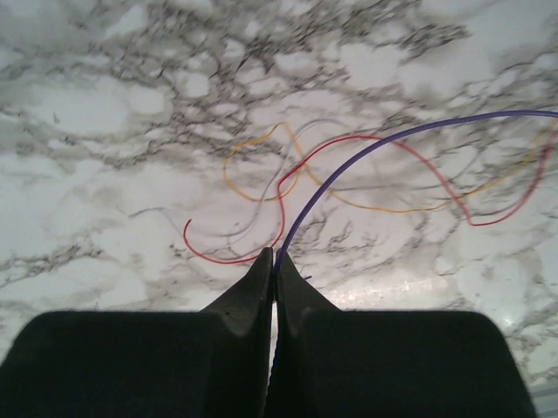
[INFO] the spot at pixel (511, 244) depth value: 35 cm
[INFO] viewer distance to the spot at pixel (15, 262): 30 cm
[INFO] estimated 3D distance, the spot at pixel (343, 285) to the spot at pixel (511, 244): 18 cm
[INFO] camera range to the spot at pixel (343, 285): 34 cm
